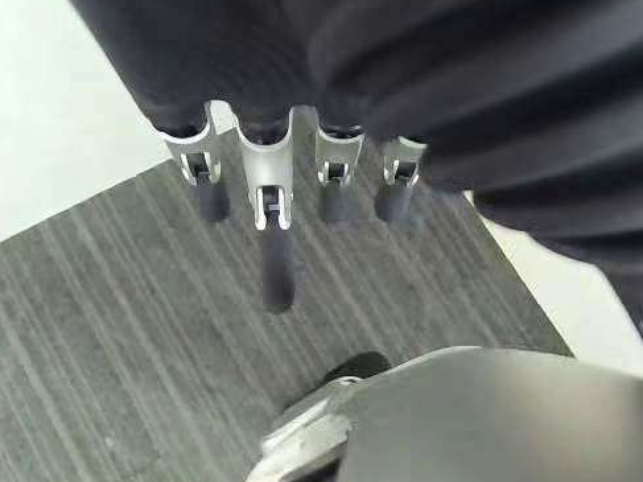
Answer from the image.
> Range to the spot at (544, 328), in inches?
about 27.2 in
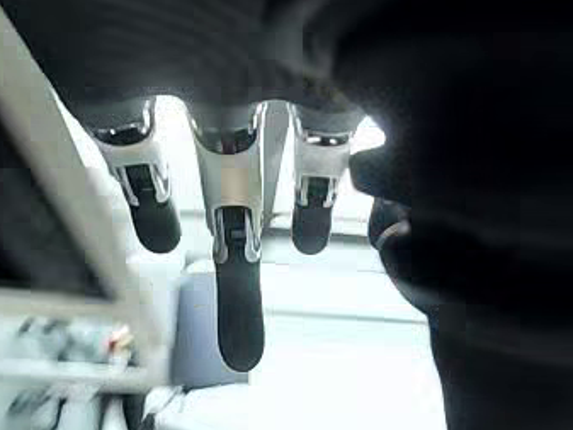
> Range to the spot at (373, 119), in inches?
about 3.1 in
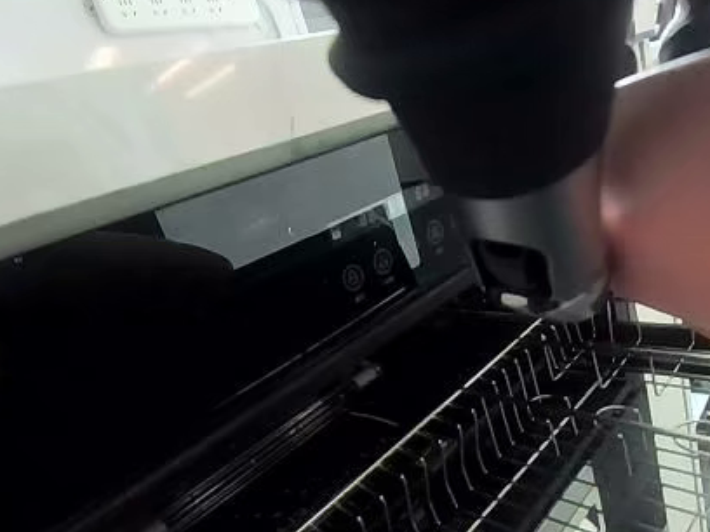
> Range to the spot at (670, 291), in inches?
about 3.3 in
